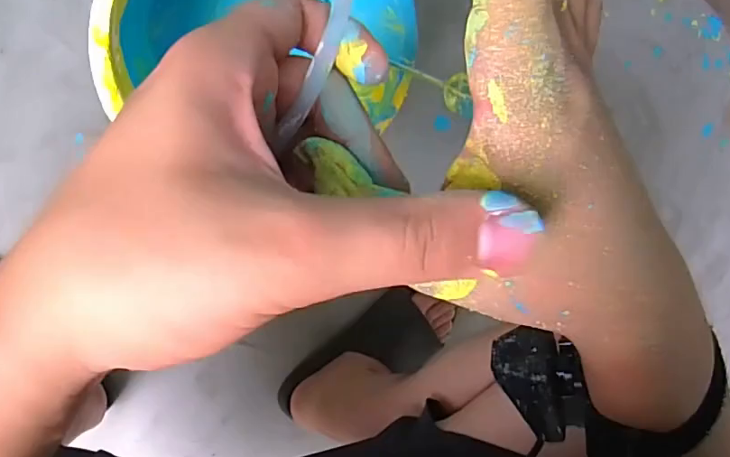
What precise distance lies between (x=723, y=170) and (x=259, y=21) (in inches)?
37.31

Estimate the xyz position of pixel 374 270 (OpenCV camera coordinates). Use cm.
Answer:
(0.2, 0.9, 12.4)

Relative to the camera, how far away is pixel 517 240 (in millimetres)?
132

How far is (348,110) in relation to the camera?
0.596 ft

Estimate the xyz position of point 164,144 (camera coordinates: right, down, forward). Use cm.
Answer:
(-4.7, -2.1, 12.7)

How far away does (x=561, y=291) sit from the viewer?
0.158m

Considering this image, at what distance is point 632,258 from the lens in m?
0.158

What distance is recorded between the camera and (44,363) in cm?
11.4

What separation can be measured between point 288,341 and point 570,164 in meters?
0.589

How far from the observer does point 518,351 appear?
0.244m

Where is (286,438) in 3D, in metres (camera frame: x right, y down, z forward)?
(-0.105, 0.301, 0.753)

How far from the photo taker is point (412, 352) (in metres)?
0.690

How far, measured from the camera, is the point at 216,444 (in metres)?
0.733

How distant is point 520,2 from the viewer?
132 millimetres
